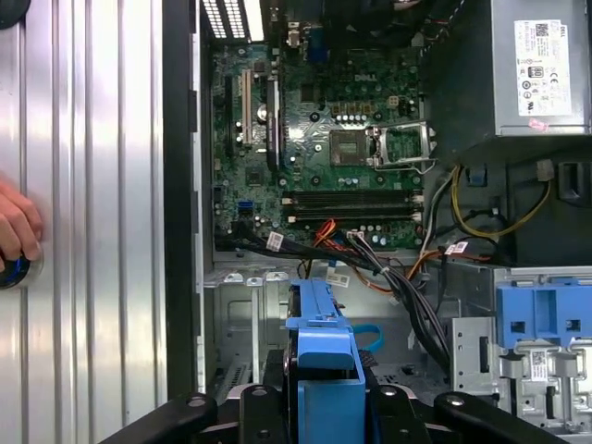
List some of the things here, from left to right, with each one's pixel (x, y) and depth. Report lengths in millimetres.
- green motherboard: [328, 107]; 432 mm
- blue drive bay bracket: [331, 410]; 112 mm
- black cable bundle: [425, 322]; 329 mm
- grey power supply unit: [508, 80]; 293 mm
- blue drive bay bracket: [559, 312]; 274 mm

